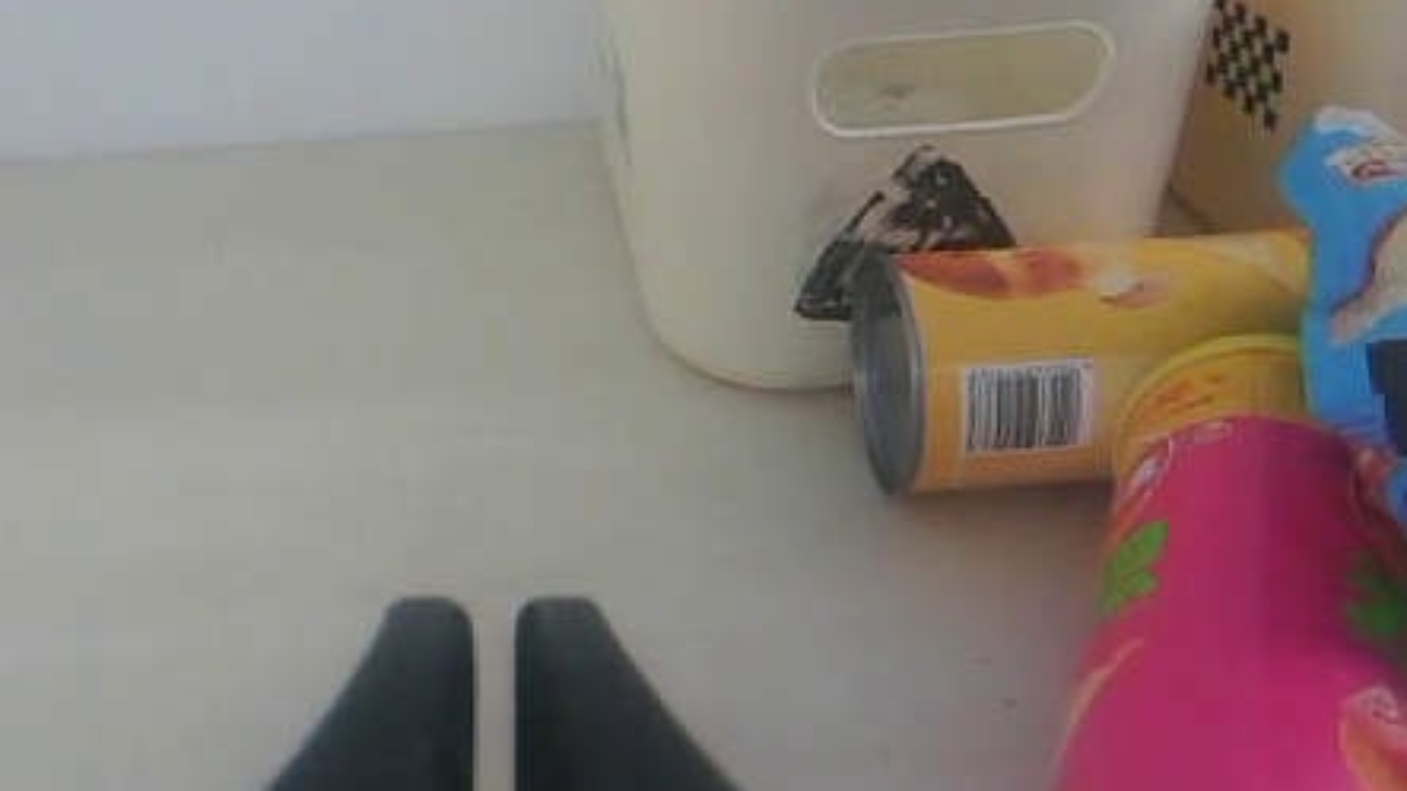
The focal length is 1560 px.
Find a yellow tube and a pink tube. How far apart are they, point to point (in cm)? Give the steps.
Yellow tube: pixel (1052, 354), depth ≈ 40.7 cm
Pink tube: pixel (1256, 773), depth ≈ 27.4 cm
Offset in the image plane ≈ 7.3 cm
Depth offset = 40.7 - 27.4 = 13.3 cm
Total distance = sqrt(offset in the image plane^2 + depth offset^2) = sqrt(7.3^2 + 13.3^2) = 15.2 cm
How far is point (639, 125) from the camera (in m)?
0.485
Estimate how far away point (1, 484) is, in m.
0.483
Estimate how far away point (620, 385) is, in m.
0.514
